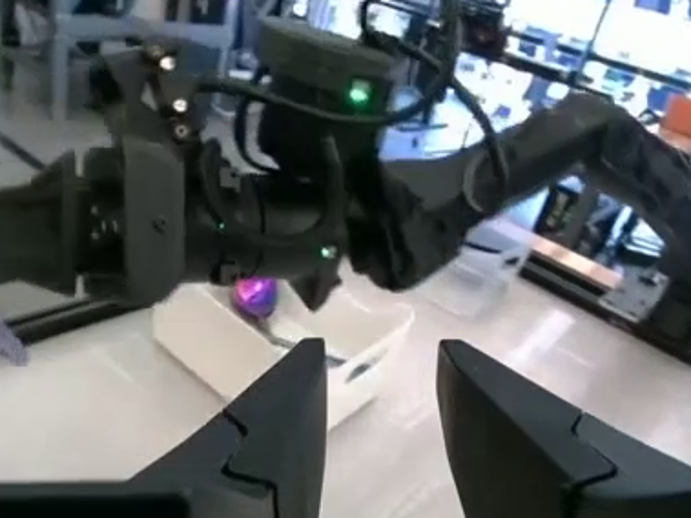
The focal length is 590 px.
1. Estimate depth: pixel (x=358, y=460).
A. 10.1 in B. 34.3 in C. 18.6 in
C. 18.6 in
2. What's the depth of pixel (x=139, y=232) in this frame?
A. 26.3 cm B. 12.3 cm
A. 26.3 cm
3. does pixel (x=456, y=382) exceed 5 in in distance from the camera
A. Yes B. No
B. No
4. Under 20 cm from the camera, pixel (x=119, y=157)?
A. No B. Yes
A. No
